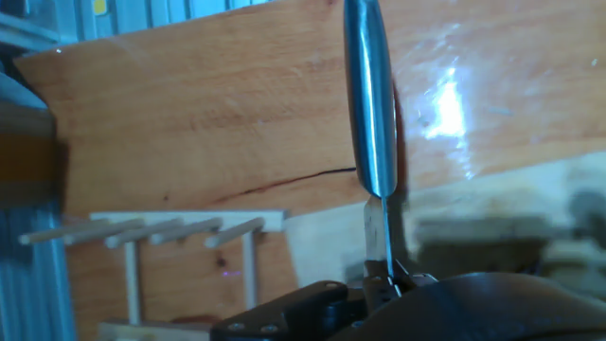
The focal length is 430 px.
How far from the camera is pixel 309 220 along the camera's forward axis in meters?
0.384

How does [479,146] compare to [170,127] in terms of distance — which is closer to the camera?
[479,146]

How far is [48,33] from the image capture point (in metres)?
0.470

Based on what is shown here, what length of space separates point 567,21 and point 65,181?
51.2 cm

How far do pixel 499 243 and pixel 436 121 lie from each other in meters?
0.112

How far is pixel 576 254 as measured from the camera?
0.325 meters

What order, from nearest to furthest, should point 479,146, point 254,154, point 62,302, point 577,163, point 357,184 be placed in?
1. point 577,163
2. point 479,146
3. point 357,184
4. point 254,154
5. point 62,302

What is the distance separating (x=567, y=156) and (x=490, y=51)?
0.339 ft

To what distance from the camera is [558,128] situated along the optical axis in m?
0.341

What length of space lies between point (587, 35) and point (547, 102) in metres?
0.058

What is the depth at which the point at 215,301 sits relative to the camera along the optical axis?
433 mm

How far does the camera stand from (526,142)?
1.141 feet

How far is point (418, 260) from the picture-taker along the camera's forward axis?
1.177ft

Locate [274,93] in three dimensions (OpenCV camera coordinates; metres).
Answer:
(-0.034, -0.076, 0.409)

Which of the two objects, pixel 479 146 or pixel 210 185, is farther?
pixel 210 185

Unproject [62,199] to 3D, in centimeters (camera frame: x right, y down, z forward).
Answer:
(-27.7, 3.0, 48.2)

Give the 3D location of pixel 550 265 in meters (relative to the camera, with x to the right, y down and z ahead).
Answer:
(0.185, 0.072, 0.331)

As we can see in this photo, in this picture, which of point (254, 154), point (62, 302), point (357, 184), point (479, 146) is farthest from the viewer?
point (62, 302)

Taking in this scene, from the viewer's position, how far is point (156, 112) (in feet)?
1.463

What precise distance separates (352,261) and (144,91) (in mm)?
277

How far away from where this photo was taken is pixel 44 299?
1.623ft

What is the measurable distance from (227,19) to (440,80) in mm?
212
